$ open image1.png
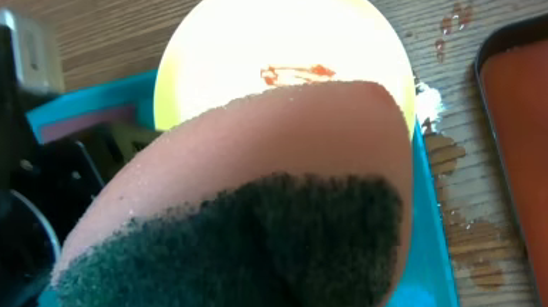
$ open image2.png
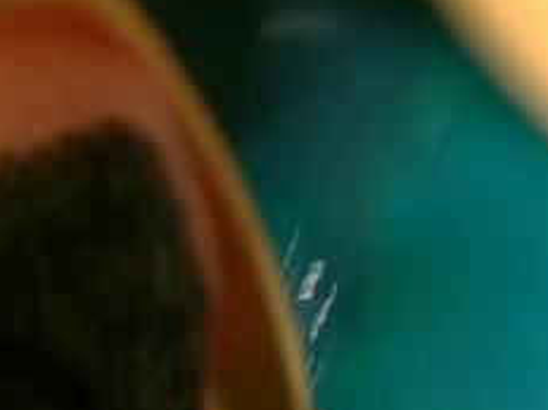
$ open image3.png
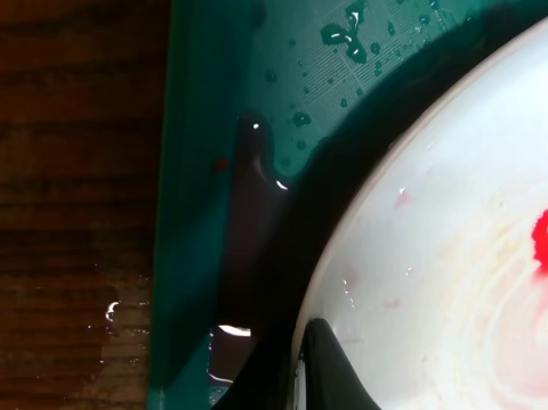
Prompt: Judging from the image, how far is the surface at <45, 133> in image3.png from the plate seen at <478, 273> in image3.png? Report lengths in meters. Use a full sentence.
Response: The vector from the surface at <45, 133> in image3.png to the plate seen at <478, 273> in image3.png has a length of 0.110m.

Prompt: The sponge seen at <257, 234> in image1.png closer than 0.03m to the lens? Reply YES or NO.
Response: NO

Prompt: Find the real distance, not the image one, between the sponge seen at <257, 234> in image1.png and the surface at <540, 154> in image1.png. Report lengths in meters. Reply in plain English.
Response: Straight-line distance, the sponge seen at <257, 234> in image1.png to the surface at <540, 154> in image1.png: 0.300m.

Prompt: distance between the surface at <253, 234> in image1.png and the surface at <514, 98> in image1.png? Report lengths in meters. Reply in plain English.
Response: Straight-line distance, the surface at <253, 234> in image1.png to the surface at <514, 98> in image1.png: 0.299m.

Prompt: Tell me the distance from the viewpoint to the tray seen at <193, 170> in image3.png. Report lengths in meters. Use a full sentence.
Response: Measured from the camera, the tray seen at <193, 170> in image3.png is 0.085m away.

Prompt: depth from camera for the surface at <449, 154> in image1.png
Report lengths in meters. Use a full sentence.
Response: From the lens, the surface at <449, 154> in image1.png is about 0.321m away.

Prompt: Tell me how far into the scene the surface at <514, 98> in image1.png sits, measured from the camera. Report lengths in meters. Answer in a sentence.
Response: The distance between the camera and the surface at <514, 98> in image1.png comes out to 0.309m.

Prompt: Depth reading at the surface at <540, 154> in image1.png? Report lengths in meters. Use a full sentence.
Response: From the lens, the surface at <540, 154> in image1.png is about 0.303m away.

